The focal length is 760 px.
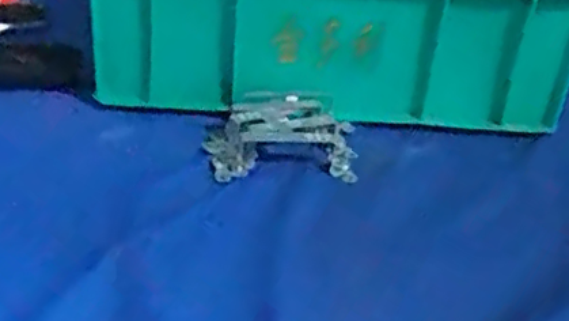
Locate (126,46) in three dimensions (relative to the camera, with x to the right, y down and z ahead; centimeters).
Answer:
(-12.7, -9.1, 62.2)

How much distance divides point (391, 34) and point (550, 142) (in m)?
0.165

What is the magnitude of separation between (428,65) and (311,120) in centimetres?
12.5

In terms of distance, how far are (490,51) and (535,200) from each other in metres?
0.127

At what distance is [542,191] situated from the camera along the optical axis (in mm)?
621

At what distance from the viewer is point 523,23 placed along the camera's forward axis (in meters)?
0.619

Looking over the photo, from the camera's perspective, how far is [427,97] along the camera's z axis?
670 mm

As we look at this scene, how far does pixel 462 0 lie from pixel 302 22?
0.127m

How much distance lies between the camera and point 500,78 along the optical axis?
25.42 inches

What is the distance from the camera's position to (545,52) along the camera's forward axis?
0.636 meters

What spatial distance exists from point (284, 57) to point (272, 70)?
0.014 meters

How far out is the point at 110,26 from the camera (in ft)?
2.039

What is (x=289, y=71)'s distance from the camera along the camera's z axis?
2.064ft

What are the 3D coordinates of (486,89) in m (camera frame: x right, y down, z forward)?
(0.170, -0.059, 0.654)

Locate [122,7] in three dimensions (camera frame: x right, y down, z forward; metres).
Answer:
(-0.127, -0.120, 0.608)

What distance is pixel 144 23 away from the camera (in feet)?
1.993

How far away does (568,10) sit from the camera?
0.634 metres

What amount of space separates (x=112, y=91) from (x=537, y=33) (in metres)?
0.349
